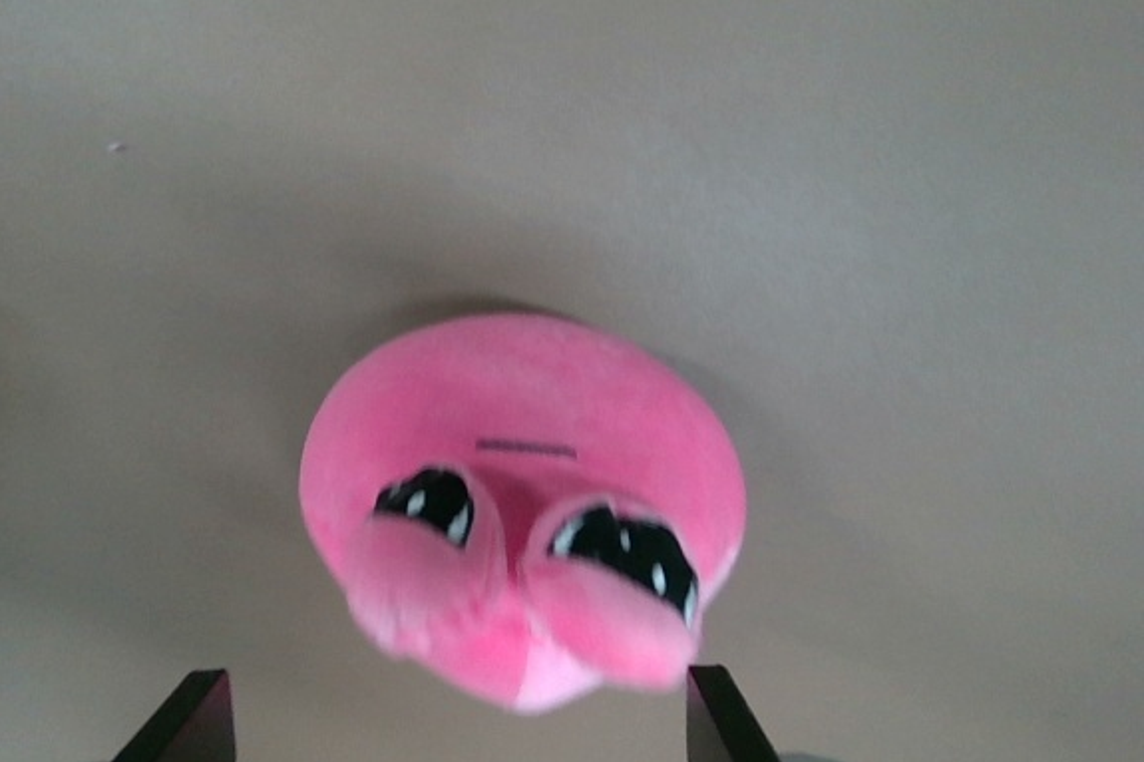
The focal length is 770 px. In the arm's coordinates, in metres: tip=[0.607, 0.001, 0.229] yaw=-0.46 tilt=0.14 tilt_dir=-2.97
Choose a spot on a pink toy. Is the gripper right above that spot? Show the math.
Pink toy: pixel (522, 496)
Spot straight below the gripper: (491, 581)
Offset right in the picture ≈ 0.005 m
Offset up in the picture ≈ 0.013 m
Picture right, in the arm's axes = (cos(yaw), sin(yaw)) = (cos(-0.46), sin(-0.46)) = (0.896, -0.444)
Picture up, in the arm's axes = (-sin(yaw), cos(yaw)) = (0.444, 0.896)
Move = offset right × picture right + offset up × picture up = 0.005 × (0.896, -0.444) + 0.013 × (0.444, 0.896) = (0.010, 0.009) m
Target = tip + move = (0.607, 0.001) + (0.010, 0.009) = (0.617, 0.010) m
Distance to move = √(0.010² + 0.009²) = 0.013 m
Lined up (within 0.02 m)? 0.013 < 0.02, so yes
